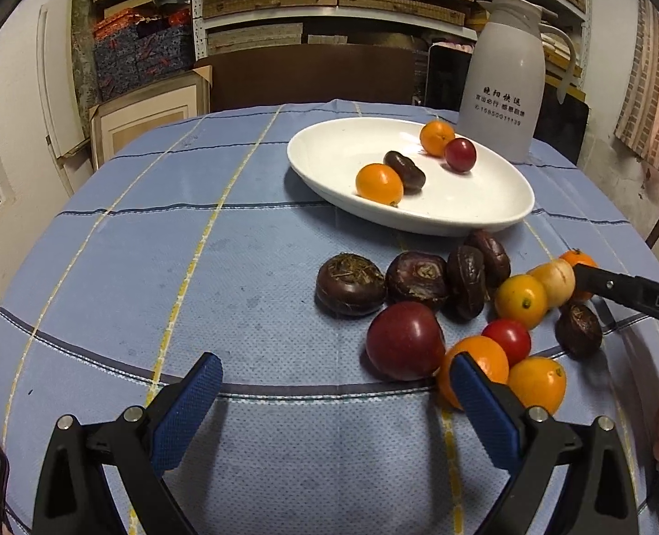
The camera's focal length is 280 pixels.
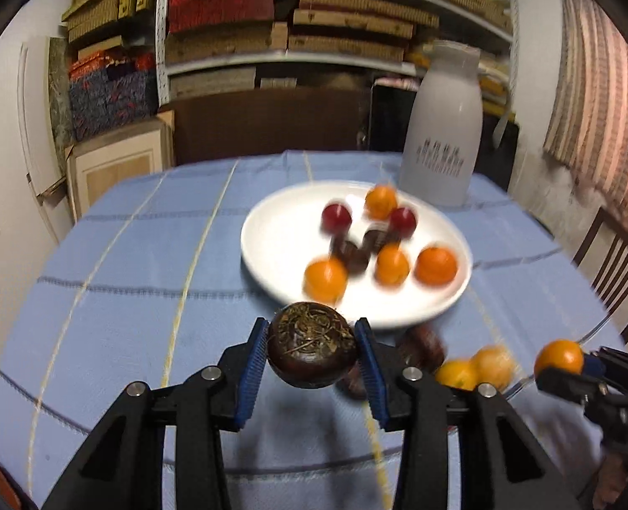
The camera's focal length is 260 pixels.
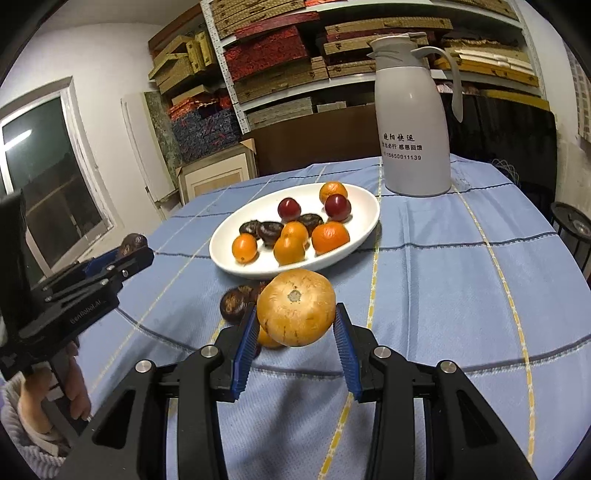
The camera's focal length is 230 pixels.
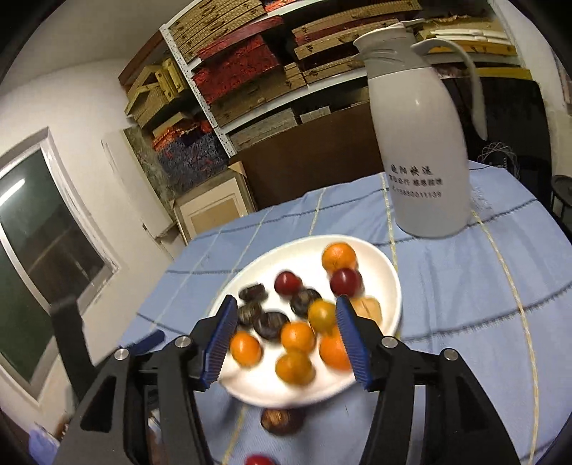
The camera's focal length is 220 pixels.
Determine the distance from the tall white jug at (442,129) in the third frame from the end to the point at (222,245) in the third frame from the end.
14.7 inches.
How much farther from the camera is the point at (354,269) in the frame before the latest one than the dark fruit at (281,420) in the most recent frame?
4.2 inches.
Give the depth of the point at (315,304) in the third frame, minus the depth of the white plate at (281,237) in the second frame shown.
-7.6 inches.
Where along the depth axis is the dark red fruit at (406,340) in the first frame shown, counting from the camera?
4.5 inches.
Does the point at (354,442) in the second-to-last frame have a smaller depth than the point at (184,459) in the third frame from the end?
No.
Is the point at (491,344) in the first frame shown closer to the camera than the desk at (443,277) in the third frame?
Yes.
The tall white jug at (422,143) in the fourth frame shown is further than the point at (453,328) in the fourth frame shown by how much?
1.6 inches.
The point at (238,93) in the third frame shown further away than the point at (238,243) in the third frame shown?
Yes.
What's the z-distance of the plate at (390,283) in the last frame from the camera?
8.8 inches.
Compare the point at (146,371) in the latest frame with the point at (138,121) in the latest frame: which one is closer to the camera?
The point at (146,371) in the latest frame.
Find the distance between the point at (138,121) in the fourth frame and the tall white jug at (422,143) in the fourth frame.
68.3 inches.
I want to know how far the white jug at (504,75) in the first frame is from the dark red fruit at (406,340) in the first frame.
16.8 inches.
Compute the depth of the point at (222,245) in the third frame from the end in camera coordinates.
12.0 inches.
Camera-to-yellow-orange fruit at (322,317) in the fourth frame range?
8.6 inches.
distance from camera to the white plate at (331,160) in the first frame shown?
11.4 inches.
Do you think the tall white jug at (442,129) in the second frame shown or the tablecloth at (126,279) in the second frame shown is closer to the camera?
The tablecloth.
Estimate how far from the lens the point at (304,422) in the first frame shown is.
4.7 inches.
